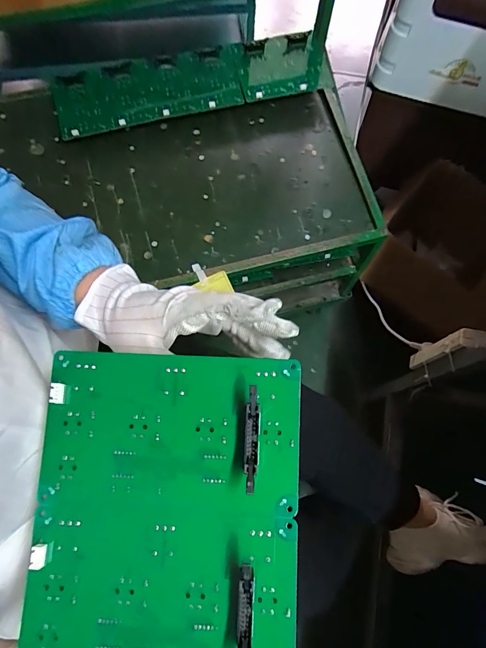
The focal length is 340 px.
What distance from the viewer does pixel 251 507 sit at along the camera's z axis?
7.75 inches

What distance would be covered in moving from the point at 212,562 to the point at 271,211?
70.9cm

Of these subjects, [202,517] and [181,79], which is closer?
[202,517]

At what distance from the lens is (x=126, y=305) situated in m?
0.27

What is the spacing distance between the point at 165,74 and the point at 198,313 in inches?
32.77

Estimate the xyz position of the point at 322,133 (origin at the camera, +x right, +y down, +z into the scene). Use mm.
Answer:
(179, -413, 871)

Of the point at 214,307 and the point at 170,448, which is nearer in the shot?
the point at 170,448

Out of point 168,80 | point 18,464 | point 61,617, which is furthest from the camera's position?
point 168,80

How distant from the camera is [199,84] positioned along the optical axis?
878 millimetres

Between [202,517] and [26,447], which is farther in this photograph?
[26,447]

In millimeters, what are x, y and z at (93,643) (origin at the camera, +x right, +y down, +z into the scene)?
(-91, 194, 173)

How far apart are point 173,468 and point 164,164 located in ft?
2.47

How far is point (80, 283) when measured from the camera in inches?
11.81

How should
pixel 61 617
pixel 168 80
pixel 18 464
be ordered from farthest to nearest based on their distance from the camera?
pixel 168 80 > pixel 18 464 > pixel 61 617

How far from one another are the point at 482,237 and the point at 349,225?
2.093 feet

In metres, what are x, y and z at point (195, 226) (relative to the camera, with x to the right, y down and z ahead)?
(-0.103, -0.190, 0.763)

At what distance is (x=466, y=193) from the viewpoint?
106.9 cm

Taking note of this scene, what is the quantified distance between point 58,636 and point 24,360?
0.608 feet

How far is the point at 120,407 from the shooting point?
0.22 m

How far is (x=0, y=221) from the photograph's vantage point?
0.31 metres

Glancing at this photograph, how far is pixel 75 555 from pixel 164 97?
93.1 centimetres

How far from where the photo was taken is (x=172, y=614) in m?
0.18

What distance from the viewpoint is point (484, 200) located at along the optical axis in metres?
1.06
